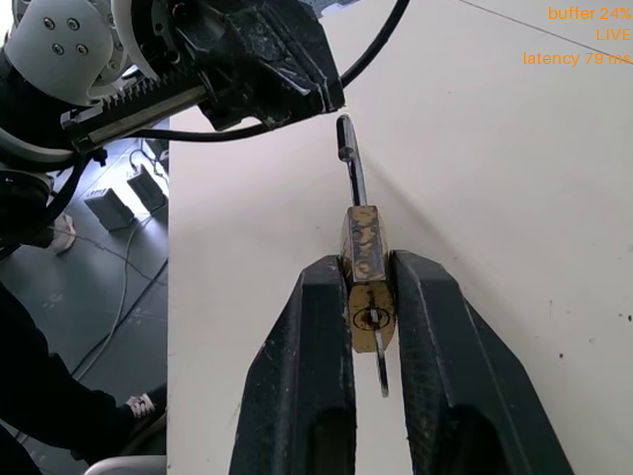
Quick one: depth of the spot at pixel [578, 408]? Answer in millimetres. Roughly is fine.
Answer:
179
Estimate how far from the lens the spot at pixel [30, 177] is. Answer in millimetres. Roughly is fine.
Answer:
260
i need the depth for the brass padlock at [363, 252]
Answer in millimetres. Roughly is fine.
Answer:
98
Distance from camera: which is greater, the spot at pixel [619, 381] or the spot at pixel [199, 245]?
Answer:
spot at pixel [199, 245]
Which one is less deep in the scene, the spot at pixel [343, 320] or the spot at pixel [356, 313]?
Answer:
spot at pixel [343, 320]
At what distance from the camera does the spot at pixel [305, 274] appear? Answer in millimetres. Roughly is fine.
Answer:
87
